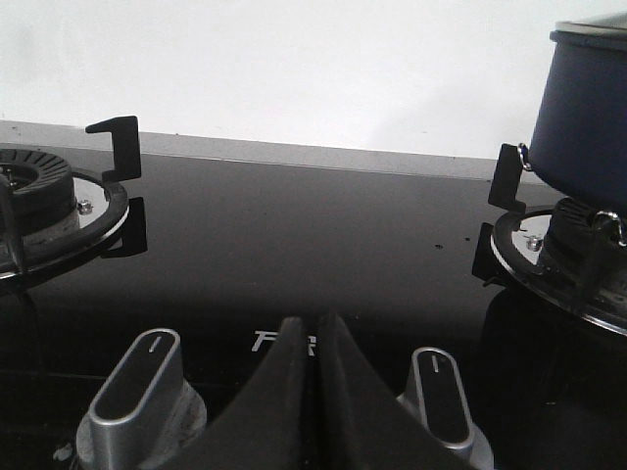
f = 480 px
<question>Distance of the hob knobs at (148,383) from the lens? Tell me briefly.</question>
<answer>Its depth is about 0.153 metres.</answer>
<question>Measure the straight-line distance from the surface at (482,55) to the hob knobs at (148,383). Tell me briefly.</question>
<answer>Estimated: 0.488 metres.</answer>
<question>What is the Euclidean distance between the surface at (510,78) and the surface at (206,94)? Tell me briefly.</question>
<answer>0.334 metres</answer>
<question>For this image, determine the depth of the surface at (348,355). Tell me briefly.</question>
<answer>The depth is 0.085 metres.</answer>
<question>What distance separates the surface at (410,92) from the camera? Tell me briefly.</question>
<answer>Approximately 0.536 metres.</answer>
<question>Can you tell how far the surface at (605,393) is from the camera? Tell me briefly.</question>
<answer>About 0.222 metres.</answer>
